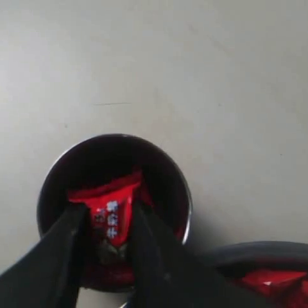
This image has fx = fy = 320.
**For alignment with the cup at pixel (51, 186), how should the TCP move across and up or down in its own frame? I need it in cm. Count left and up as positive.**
+2.7, +0.1

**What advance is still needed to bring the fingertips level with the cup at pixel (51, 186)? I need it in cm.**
2.9

